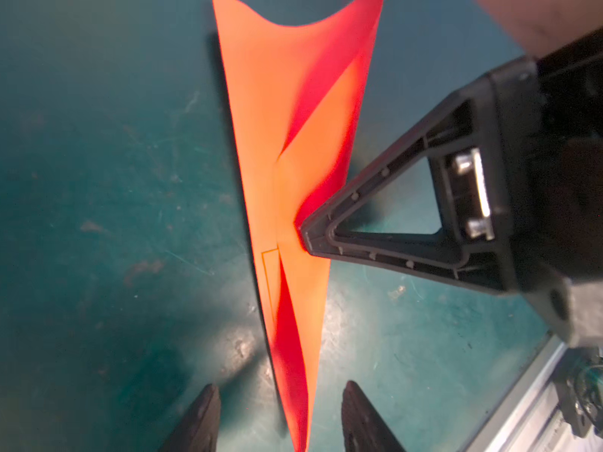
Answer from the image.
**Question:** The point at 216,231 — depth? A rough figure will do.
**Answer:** about 11 centimeters

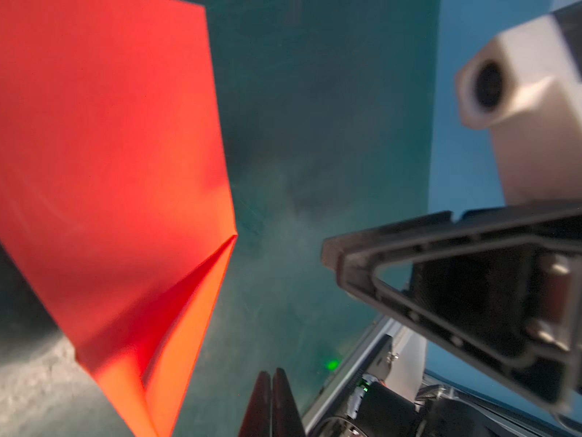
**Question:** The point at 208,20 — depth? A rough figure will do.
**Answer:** about 12 centimeters

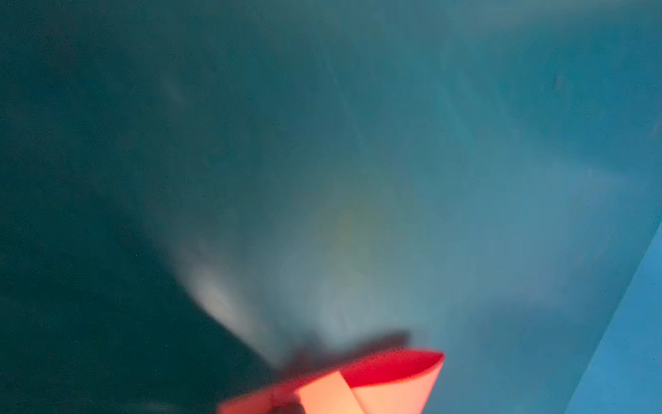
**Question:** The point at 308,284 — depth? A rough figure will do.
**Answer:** about 9 centimeters

